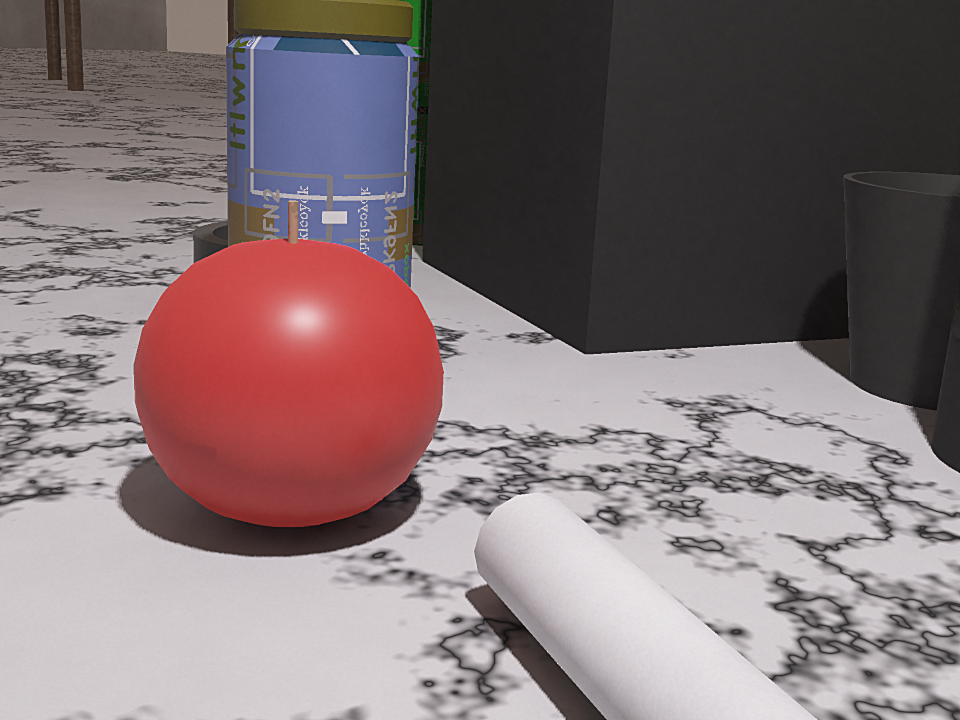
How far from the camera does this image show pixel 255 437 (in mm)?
251

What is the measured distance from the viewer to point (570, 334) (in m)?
0.47

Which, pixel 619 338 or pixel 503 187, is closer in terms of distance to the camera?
pixel 619 338

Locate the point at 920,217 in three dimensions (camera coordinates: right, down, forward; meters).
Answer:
(0.154, -0.050, 0.391)

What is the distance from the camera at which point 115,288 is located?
53.4cm

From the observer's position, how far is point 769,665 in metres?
0.23

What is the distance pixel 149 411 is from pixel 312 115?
176mm

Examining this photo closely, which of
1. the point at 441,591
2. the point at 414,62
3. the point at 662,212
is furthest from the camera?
the point at 662,212

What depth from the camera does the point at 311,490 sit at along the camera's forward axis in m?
0.26

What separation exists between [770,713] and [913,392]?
0.896 ft

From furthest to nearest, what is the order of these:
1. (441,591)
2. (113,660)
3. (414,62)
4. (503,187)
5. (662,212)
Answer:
(503,187), (662,212), (414,62), (441,591), (113,660)

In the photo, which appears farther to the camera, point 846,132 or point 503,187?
point 503,187

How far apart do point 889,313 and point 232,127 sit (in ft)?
0.83

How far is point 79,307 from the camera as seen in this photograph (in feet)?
1.62

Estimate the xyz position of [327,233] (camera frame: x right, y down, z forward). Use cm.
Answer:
(-5.7, -4.7, 41.9)

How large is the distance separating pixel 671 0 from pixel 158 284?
0.28 metres

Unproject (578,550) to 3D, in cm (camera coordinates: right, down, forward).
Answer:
(2.0, 3.8, 22.3)

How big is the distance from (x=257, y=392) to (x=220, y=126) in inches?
50.25

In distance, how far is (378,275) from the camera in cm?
27.3

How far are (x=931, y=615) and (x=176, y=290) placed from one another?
0.630 feet

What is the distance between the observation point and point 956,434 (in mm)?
352

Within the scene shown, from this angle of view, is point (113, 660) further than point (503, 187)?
No

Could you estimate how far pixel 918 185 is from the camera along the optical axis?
1.511ft
